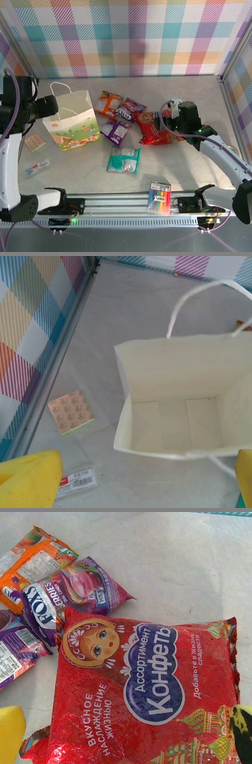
How far is it, along the gripper's heading, from the fingertips to the paper bag at pixel (202, 361)? No need to be exact.
Answer: 8 inches.
Sideways, where's the paper bag at pixel (202, 361) compared to the fingertips? No need to be exact.
Answer: Right by 3 inches.
